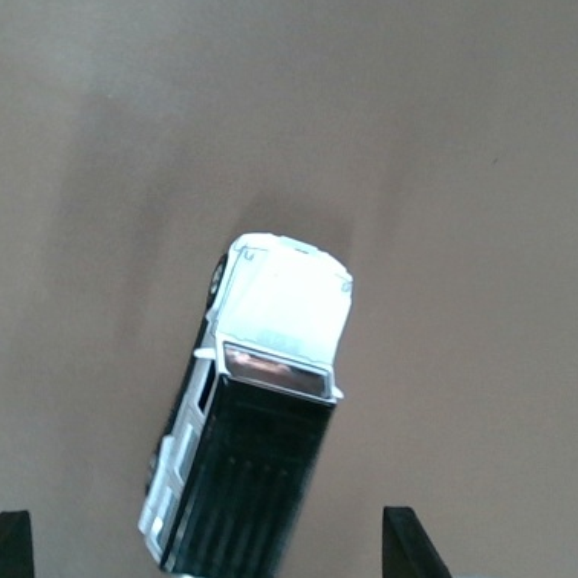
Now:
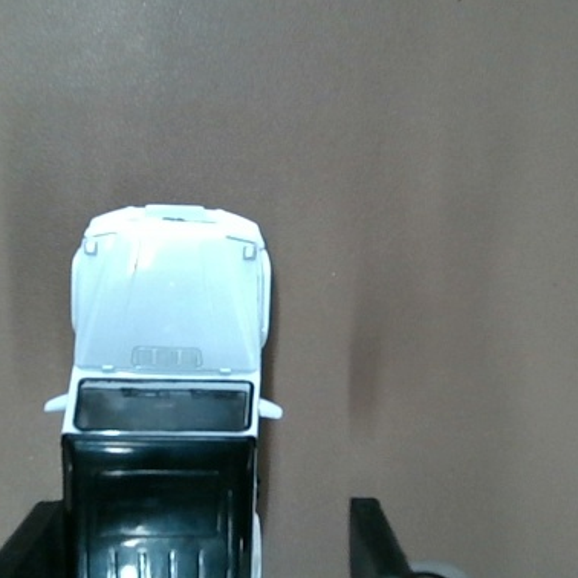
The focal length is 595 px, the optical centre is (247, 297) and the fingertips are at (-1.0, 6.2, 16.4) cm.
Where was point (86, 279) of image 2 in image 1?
[243, 274]
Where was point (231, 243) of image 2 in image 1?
[336, 279]
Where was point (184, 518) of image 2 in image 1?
[281, 446]
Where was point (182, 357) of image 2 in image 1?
[289, 343]
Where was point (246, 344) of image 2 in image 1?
[331, 346]
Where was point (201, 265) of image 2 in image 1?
[314, 287]
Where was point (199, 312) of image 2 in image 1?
[307, 317]
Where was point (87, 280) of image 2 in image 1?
[244, 276]
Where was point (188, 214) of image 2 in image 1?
[309, 250]
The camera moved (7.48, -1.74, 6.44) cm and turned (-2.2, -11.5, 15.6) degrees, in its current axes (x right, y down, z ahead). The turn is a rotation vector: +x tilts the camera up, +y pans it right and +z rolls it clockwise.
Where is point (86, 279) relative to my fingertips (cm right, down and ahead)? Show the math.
In image 1: (243, 274)
Lens distortion: small
Corrected for the turn = (243, 274) rotated by (2.2, 11.5, -15.6) degrees = (353, 236)
Shift in x = 353 - 86 = 267 px
Pixels from centre = 353 - 247 = 106 px
Depth = (focal length * move right - pixels from centre * move ahead) / shift = (595 * 7.48 - 106 * 6.44) / 267 = (4450.6 - 682.64) / 267 = 3767.96 / 267 = 14.1 cm
Right of the camera = (x - centre x) * depth / focal length = (86 - 247) * 14.1 / 595 = -3.8 cm
Down from the camera = (y - centre y) * depth / focal length = (279 - 297) * 14.1 / 595 = -0.4 cm
From the fingertips = (right, down, depth) - fingertips = (-3.8, -0.4, 14.1) - (-1.0, 6.2, 16.4) = (-2.8, -6.6, -2.3) cm
Between the fingers? no
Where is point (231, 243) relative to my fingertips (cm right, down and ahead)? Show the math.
In image 1: (336, 279)
Lens distortion: small
Corrected for the turn = (336, 279) rotated by (2.2, 11.5, -15.6) degrees = (451, 213)
Shift in x = 451 - 231 = 220 px
Pixels from centre = 451 - 247 = 204 px
Depth = (focal length * move right - pixels from centre * move ahead) / shift = (595 * 7.48 - 204 * 6.44) / 220 = (4450.6 - 1313.76) / 220 = 3136.84 / 220 = 14.3 cm
Right of the camera = (x - centre x) * depth / focal length = (231 - 247) * 14.3 / 595 = -0.4 cm
Down from the camera = (y - centre y) * depth / focal length = (243 - 297) * 14.3 / 595 = -1.3 cm
From the fingertips = (right, down, depth) - fingertips = (-0.4, -1.3, 14.3) - (-1.0, 6.2, 16.4) = (0.6, -7.5, -2.1) cm
Between the fingers? no
